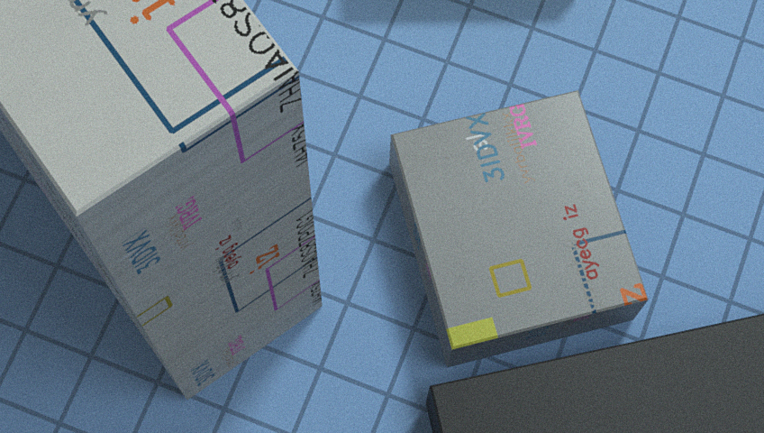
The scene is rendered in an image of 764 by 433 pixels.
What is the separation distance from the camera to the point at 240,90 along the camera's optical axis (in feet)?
1.04

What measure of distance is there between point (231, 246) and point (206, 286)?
0.071 feet

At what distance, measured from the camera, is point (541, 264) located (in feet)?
1.61

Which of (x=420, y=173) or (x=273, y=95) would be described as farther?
(x=420, y=173)

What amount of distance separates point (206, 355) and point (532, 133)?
0.15m

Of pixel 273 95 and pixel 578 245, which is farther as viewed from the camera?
pixel 578 245

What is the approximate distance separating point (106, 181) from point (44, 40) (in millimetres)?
39

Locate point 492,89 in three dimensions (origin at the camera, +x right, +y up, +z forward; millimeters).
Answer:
(44, 51, 547)

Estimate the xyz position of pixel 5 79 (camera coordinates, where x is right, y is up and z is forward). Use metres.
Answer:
(-0.087, 0.032, 0.316)

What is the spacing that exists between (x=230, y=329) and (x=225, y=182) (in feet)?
0.41

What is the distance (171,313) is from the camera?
0.41 metres

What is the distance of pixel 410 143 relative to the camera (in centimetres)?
50.5

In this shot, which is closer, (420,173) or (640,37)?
(420,173)

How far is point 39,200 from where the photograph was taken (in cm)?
52.8

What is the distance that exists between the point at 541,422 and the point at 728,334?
74mm

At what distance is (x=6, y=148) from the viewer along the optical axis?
1.756 ft

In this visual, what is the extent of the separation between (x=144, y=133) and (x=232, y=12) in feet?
0.12

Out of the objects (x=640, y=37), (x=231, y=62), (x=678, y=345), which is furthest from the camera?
(x=640, y=37)

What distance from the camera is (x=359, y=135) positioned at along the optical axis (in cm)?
53.9

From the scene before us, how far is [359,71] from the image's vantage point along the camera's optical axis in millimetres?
548

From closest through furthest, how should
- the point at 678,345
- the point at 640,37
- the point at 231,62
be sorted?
the point at 231,62
the point at 678,345
the point at 640,37

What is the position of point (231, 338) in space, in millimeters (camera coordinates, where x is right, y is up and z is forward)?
(-52, -42, 472)

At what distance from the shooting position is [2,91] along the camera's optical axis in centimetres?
31.5
